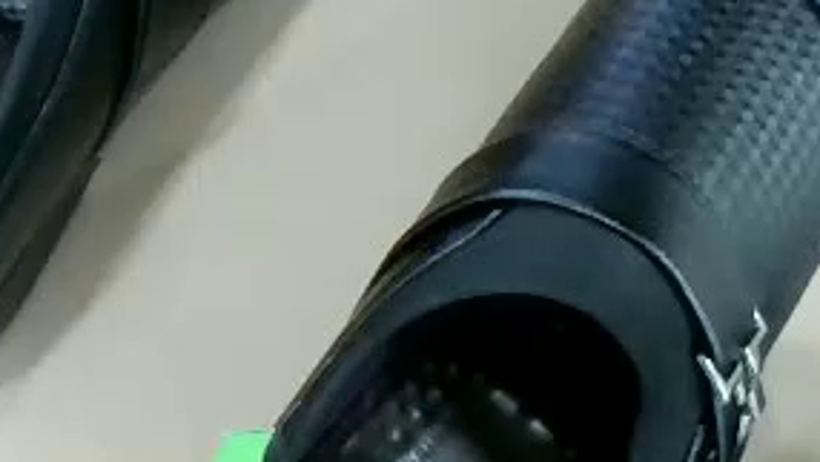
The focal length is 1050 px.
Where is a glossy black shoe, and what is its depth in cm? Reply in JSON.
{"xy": [537, 397], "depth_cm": 18.1}
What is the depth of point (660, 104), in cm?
20.3
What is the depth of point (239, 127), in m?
0.26
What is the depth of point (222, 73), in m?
0.26
